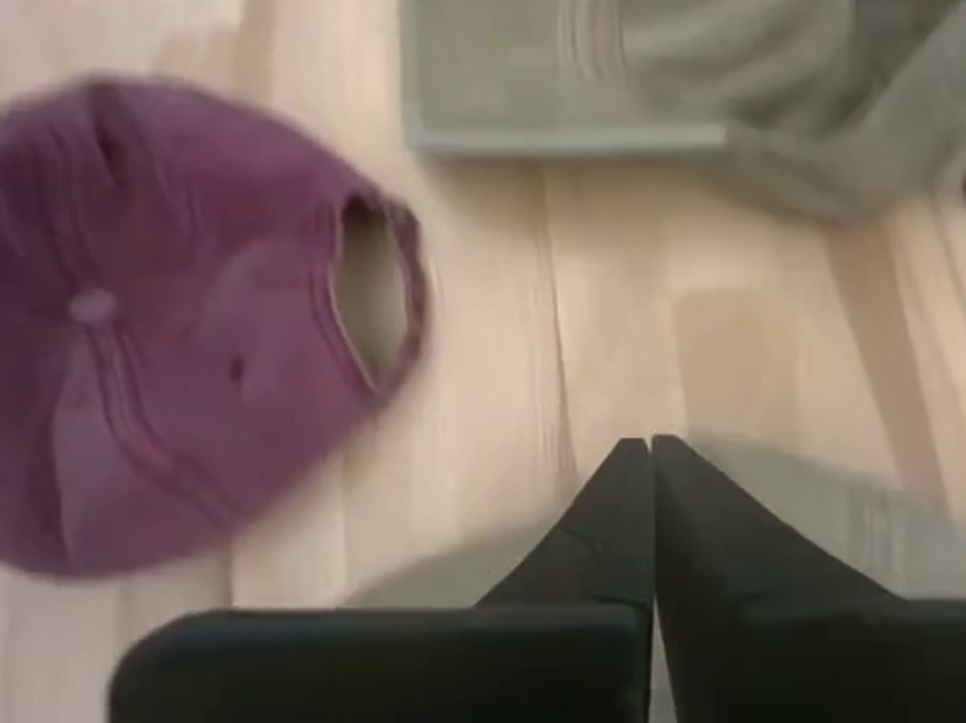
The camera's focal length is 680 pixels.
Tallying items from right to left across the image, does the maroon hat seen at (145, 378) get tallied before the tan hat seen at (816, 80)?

no

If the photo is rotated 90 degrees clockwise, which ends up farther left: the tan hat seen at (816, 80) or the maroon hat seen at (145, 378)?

the maroon hat

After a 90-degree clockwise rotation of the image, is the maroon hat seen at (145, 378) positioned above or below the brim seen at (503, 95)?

above

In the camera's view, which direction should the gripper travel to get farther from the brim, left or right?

right

